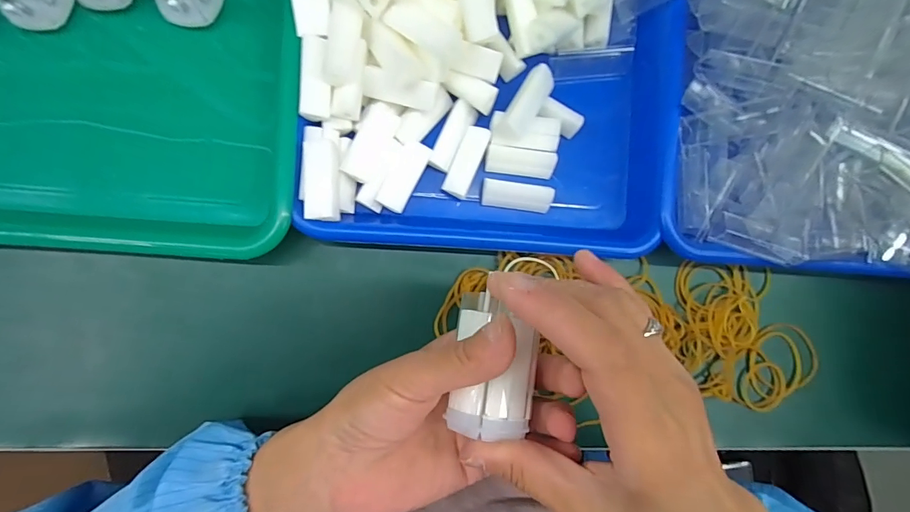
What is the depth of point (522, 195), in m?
0.278
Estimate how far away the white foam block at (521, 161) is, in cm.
28.8
